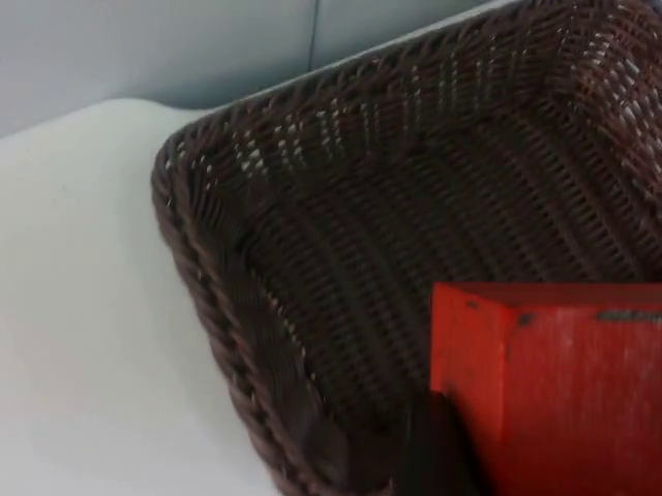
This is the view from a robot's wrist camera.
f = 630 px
Input: I'd like the distance from the camera to the spot at (101, 478).
A: 12 inches B: 3 inches C: 6 inches
Output: A: 12 inches
Input: Please estimate how far the red cube located at (563, 397) lies from the spot at (218, 395).
A: 7 inches B: 10 inches C: 5 inches
Output: B: 10 inches
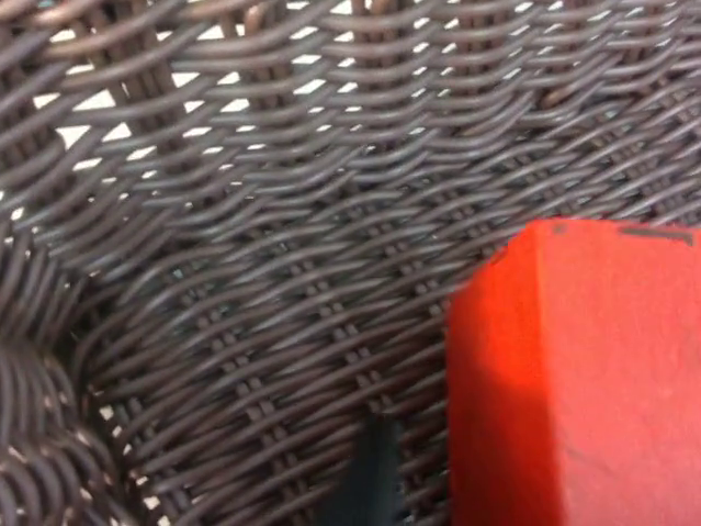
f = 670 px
Input: I'd like the distance from the camera to the red cube located at (580, 373).
A: 6 inches B: 2 inches C: 4 inches
Output: C: 4 inches
Input: Please estimate how far the spot at (187, 377) lies from the red cube located at (580, 373).
A: 3 inches B: 4 inches
Output: A: 3 inches
